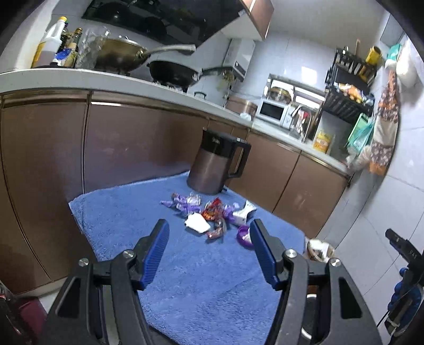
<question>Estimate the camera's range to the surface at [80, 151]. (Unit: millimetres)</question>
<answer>~331 millimetres</answer>
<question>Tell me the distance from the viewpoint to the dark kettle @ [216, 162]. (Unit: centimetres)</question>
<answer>~61 centimetres</answer>
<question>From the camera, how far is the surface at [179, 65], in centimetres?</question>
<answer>~66 centimetres</answer>
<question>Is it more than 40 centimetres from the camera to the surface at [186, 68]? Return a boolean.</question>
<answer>True</answer>
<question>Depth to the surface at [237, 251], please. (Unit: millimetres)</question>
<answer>~395 millimetres</answer>
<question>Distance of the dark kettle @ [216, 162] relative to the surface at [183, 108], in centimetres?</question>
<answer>~25 centimetres</answer>
